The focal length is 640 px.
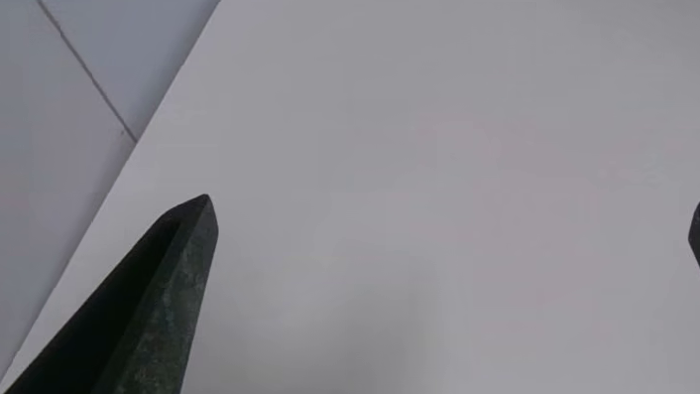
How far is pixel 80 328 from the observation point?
0.290 feet

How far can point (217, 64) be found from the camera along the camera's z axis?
400mm

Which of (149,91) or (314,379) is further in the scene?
(149,91)

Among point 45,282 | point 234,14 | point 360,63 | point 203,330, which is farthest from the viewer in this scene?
point 234,14

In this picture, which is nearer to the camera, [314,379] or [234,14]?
[314,379]

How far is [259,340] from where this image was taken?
0.297 m

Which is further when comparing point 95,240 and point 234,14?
point 234,14

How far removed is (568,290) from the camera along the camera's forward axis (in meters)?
0.289

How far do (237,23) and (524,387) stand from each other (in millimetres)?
283

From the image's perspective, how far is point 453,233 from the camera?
1.031 ft

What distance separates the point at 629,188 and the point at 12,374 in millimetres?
313

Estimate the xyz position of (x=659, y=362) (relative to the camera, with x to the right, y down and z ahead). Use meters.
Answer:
(0.136, 0.072, 0.264)

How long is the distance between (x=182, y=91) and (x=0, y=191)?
12.6cm

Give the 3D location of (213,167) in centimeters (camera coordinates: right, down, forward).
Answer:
(-7.3, -1.6, 35.7)

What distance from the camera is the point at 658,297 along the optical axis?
11.05 inches

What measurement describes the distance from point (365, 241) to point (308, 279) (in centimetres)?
3.3

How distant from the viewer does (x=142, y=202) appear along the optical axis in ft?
1.146

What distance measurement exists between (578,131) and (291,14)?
194 mm

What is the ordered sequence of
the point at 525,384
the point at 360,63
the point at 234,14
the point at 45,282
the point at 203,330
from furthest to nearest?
the point at 234,14 > the point at 360,63 > the point at 45,282 > the point at 203,330 > the point at 525,384

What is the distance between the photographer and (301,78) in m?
0.384

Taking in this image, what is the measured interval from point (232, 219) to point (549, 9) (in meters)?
0.230

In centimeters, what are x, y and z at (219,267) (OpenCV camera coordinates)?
(-6.3, 3.5, 32.1)

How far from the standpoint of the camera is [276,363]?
0.952 feet
